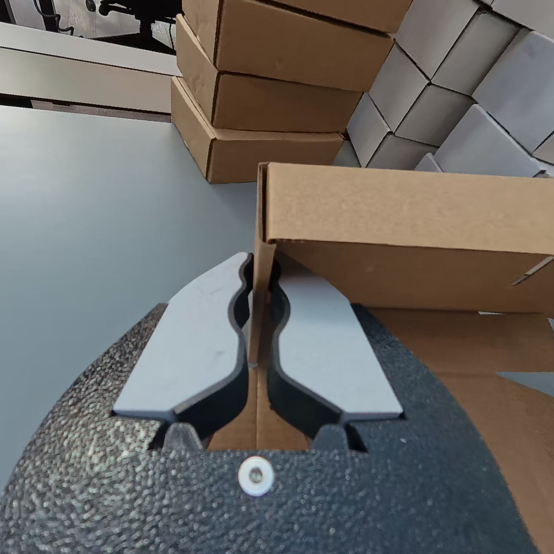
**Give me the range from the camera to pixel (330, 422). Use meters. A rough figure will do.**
roughly 0.06 m

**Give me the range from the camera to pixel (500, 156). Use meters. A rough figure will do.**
roughly 0.25 m

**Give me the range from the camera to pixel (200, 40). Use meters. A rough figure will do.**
roughly 0.22 m

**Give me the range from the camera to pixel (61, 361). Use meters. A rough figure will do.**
roughly 0.14 m

